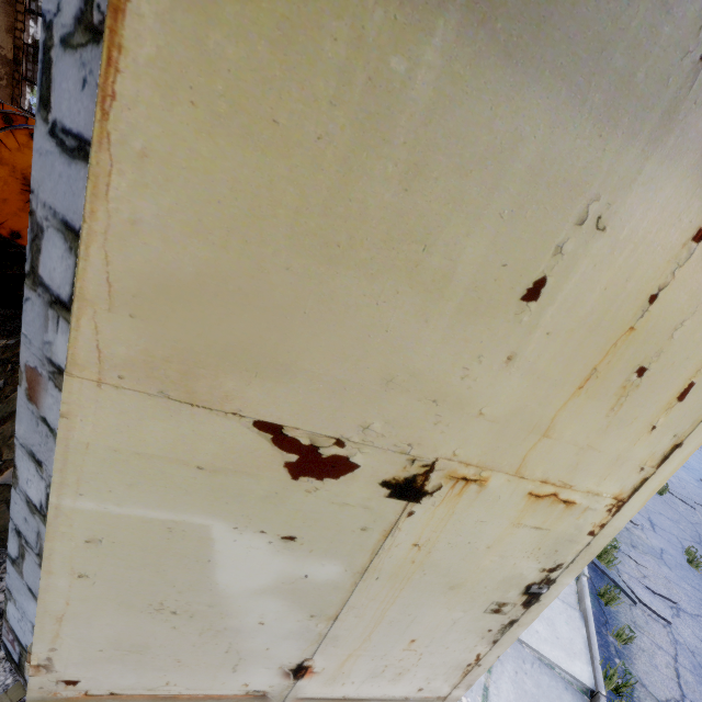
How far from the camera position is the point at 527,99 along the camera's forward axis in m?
0.98

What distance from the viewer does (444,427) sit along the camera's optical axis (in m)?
1.45

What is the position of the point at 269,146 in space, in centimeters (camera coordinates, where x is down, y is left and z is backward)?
(-55, 22, -94)

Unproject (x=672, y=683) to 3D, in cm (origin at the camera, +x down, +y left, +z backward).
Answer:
(382, -370, -403)

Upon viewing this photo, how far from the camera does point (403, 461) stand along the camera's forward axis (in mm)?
1497

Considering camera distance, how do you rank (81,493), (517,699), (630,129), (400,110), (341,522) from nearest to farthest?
(400,110) < (630,129) < (81,493) < (341,522) < (517,699)

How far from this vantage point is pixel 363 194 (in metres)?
1.02

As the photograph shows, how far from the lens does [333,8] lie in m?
0.84

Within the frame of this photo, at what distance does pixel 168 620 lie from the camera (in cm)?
171

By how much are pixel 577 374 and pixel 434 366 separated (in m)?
0.63

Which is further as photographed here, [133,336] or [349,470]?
[349,470]

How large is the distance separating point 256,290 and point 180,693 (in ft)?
7.99

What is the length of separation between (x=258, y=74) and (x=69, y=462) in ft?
4.56

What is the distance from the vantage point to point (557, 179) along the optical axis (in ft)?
3.57

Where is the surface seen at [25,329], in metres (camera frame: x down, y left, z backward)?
(-0.08, 1.16, -1.25)

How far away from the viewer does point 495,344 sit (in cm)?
131

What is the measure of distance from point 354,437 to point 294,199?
0.89m

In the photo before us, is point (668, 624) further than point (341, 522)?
Yes

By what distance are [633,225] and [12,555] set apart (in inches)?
116

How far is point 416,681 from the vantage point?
2385mm

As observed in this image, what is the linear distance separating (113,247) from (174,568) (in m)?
1.40

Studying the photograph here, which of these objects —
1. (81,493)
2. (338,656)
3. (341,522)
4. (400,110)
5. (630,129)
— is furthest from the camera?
(338,656)

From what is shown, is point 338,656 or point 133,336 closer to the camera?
point 133,336
